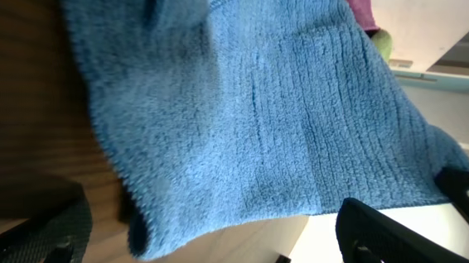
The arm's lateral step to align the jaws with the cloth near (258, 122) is 0.03 m to the right.
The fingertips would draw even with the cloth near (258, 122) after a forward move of 0.10 m.
